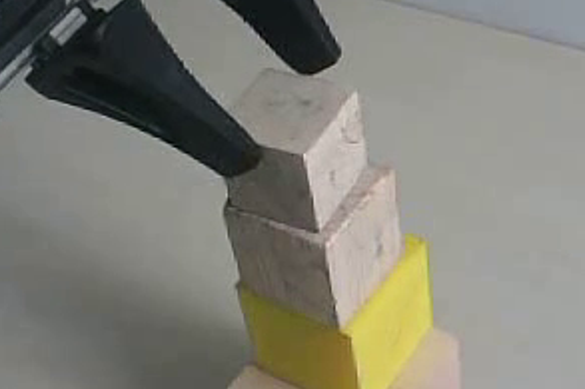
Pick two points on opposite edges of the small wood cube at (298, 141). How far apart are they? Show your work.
True size ≈ 5.4 cm
Edges: (285, 222), (310, 78)
Apparent size = √((310 - 285)² + (222 - 78)²) = 146 px
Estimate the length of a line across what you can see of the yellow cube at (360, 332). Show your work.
True size ≈ 8.3 cm
Edges: (259, 363), (431, 312)
Apparent size = √((431 - 259)² + (363 - 312)²) = 179 px
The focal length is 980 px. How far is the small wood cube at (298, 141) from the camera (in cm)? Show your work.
Depth = focal length × true size / apparent size = 980 × 5.4 / 146 = 36.2 cm
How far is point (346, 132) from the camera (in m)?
0.360
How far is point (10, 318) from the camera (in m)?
0.617
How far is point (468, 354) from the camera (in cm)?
56.2
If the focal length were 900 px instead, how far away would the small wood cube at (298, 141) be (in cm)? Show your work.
Depth = focal length × true size / apparent size = 900 × 5.4 / 146 = 33.3 cm
